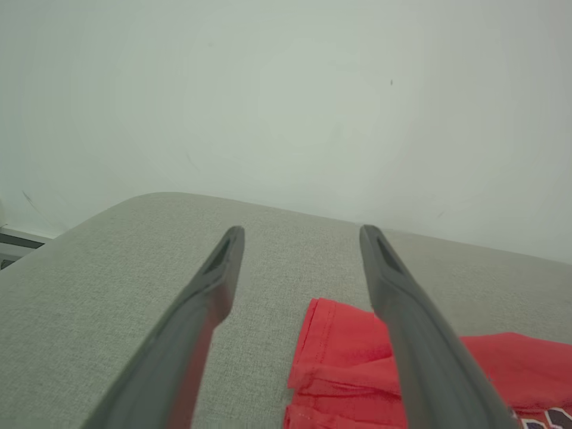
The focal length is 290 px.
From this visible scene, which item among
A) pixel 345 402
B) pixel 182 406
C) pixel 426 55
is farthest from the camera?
pixel 426 55

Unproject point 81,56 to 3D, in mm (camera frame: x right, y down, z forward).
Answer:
(-428, -332, 616)

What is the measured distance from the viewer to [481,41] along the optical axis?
49.8cm

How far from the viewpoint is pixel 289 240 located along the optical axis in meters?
0.39

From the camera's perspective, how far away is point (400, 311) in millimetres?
71

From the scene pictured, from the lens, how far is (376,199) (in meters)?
0.63

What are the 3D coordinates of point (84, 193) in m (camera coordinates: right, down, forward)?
(-0.508, -0.052, 0.740)

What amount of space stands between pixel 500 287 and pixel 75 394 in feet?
1.47

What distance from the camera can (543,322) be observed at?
29.3 cm

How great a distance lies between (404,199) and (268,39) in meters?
0.42

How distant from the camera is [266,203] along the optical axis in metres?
0.67

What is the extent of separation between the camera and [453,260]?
40.0cm

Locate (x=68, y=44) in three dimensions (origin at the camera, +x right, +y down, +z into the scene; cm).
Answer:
(-45.5, -35.5, 61.1)

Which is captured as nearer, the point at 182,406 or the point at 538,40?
the point at 182,406

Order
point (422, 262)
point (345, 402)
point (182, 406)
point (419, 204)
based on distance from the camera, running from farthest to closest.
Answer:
point (419, 204), point (422, 262), point (345, 402), point (182, 406)

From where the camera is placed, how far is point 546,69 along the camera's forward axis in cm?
49.6

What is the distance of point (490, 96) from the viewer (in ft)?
1.73

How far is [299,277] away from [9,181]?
880 millimetres

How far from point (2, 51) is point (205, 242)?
2.339 ft

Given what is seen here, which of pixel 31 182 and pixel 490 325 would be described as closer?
pixel 490 325

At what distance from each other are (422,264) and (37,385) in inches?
16.10

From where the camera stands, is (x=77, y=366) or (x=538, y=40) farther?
(x=538, y=40)

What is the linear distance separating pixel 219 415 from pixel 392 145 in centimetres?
55.4
